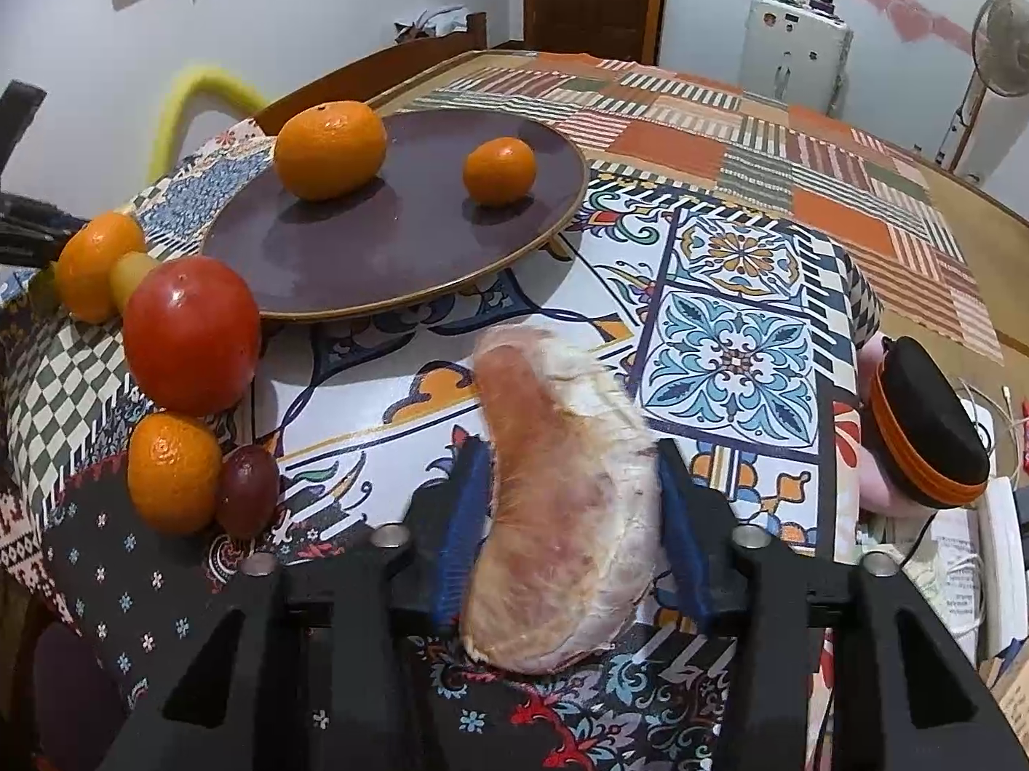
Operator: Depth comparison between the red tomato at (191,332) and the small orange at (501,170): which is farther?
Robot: I'd go with the small orange.
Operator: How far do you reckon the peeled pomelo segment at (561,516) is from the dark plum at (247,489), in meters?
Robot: Looks like 0.088 m.
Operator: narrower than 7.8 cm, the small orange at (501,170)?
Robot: yes
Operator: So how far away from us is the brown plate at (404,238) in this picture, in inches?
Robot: I'd say 7.4 in.
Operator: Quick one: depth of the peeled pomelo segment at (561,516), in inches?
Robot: That's 3.7 in.
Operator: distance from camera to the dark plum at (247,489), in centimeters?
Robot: Estimated at 9.7 cm.
